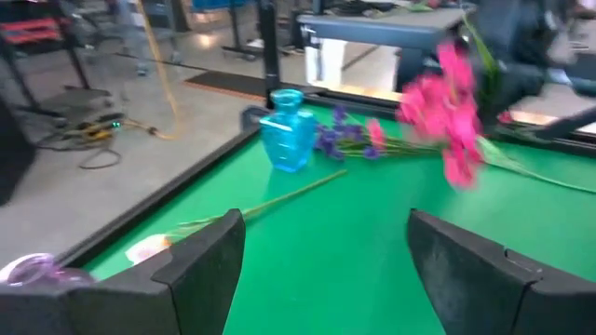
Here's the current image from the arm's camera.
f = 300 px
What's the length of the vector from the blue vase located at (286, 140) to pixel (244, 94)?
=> approximately 110.8 inches
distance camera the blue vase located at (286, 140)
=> approximately 18.3 inches
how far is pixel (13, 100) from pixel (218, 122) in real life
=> approximately 69.9 inches
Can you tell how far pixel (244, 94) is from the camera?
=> approximately 122.9 inches
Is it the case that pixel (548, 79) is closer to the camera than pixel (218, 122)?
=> yes
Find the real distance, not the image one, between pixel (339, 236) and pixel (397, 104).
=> approximately 16.9 inches
